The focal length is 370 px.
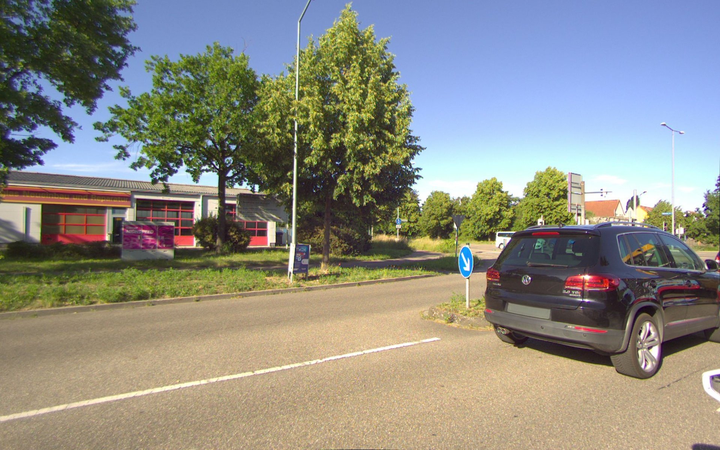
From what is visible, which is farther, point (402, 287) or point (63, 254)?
point (63, 254)

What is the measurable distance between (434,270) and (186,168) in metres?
11.8

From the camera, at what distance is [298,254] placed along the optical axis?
38.5 ft

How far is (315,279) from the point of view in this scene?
1191cm

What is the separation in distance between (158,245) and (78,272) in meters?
5.16

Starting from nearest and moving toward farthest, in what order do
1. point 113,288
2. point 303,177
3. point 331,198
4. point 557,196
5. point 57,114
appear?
point 113,288, point 57,114, point 303,177, point 331,198, point 557,196

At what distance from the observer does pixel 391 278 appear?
13.6 meters

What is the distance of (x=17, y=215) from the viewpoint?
77.1ft

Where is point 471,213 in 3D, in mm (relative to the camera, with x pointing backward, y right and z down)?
(-70930, 20989, -2617)

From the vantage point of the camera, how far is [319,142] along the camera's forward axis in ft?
38.5

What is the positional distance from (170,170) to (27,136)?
6.32m

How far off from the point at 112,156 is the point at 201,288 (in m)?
10.7

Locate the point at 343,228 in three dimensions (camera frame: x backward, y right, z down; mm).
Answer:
(-22237, -1141, 69)

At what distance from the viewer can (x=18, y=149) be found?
15032 millimetres

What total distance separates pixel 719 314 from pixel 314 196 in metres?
10.8

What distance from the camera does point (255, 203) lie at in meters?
22.6

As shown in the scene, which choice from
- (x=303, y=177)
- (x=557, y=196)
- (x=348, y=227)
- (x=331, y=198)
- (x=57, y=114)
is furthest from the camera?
(x=557, y=196)

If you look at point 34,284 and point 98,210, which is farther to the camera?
point 98,210

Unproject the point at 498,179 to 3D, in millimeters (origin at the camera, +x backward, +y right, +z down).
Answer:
(-72083, 26420, -9070)

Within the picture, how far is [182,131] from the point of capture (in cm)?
1661

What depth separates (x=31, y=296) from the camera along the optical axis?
7936mm

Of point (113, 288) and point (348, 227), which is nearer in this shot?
point (113, 288)

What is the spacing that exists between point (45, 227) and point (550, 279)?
30.8 m
